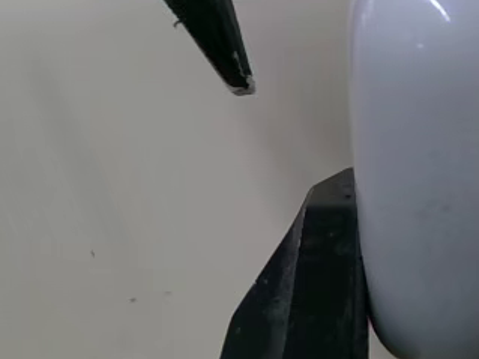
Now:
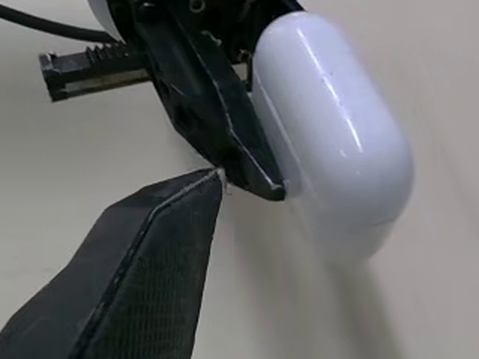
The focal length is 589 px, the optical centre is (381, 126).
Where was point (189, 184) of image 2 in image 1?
on the gripper
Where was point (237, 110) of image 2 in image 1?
moved
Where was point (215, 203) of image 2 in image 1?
on the gripper
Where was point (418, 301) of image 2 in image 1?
hidden
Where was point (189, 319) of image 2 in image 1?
on the gripper
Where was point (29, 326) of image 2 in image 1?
on the gripper
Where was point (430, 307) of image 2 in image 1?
out of view
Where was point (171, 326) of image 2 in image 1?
on the gripper
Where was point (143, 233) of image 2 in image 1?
on the gripper
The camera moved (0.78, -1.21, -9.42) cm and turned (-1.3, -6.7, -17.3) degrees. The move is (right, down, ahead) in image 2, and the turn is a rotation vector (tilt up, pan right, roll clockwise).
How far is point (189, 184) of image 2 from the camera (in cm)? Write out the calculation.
Match in image 1: it moves with the camera, so can't triangulate
Depth ~ 9.1 cm
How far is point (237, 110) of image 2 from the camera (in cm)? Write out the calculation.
Match in image 1: it moved, so can't triangulate
Depth ~ 14.4 cm
